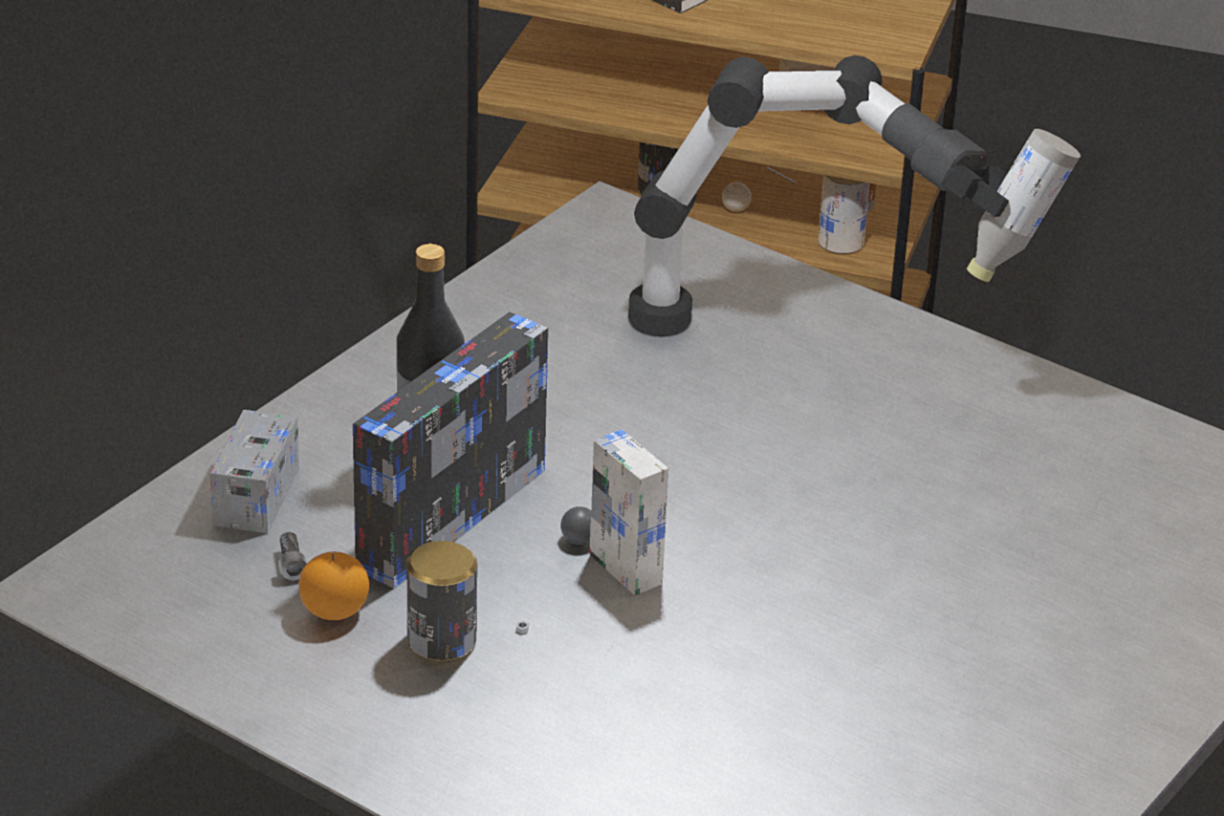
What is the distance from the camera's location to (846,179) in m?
4.278

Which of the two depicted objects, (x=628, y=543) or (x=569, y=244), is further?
(x=569, y=244)

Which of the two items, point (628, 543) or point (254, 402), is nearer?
point (628, 543)

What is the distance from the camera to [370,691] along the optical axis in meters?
3.172

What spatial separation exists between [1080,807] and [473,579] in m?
0.665

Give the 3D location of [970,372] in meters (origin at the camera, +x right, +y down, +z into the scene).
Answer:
(0.436, -0.044, 3.699)

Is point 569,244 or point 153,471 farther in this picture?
point 153,471

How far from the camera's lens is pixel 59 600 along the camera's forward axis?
3.279 meters

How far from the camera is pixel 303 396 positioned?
3611 millimetres

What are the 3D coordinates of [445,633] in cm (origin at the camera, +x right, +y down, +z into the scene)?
(-17.5, 23.7, 319.0)

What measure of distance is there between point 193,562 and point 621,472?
0.487m

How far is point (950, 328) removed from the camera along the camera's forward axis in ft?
12.394

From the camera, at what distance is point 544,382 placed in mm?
3428

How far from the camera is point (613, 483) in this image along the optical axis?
3279 millimetres

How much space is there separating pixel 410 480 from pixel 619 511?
0.228m

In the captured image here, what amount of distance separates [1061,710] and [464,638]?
2.071ft

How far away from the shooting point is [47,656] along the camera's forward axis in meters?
4.370
